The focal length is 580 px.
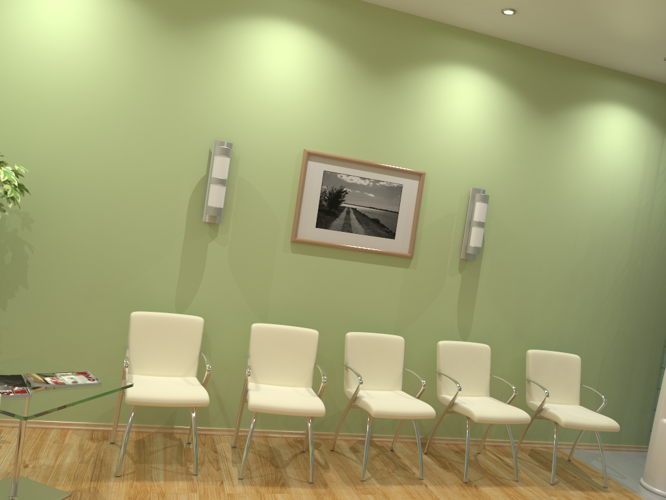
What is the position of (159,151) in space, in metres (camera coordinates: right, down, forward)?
(-1.21, -0.68, 4.00)

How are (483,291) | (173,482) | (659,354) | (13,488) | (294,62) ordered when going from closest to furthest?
1. (13,488)
2. (173,482)
3. (294,62)
4. (483,291)
5. (659,354)

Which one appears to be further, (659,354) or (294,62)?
(659,354)

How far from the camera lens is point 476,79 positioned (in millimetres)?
4646

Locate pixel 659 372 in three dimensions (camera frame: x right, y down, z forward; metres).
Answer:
(3.04, 1.13, 5.37)

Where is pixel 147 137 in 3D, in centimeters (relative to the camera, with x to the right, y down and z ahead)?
(-128, -77, 398)

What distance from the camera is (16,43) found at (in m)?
3.71

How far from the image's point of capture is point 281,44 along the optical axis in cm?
419

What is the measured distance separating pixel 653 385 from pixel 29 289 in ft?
17.5

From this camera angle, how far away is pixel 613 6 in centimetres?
384

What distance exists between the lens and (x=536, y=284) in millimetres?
4936

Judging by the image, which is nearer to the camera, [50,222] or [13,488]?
[13,488]

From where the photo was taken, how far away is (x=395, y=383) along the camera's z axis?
437cm

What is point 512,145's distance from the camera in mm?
4781

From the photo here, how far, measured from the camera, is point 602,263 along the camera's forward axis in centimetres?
512

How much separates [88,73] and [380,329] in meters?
2.78

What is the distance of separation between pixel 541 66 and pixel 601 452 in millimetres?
3112

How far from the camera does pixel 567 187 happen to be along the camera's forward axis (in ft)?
16.3

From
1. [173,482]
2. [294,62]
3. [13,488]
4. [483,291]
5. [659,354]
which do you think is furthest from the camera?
[659,354]

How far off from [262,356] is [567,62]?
3501 mm

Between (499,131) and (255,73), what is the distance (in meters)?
2.04

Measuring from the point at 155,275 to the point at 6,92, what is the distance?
1.50m
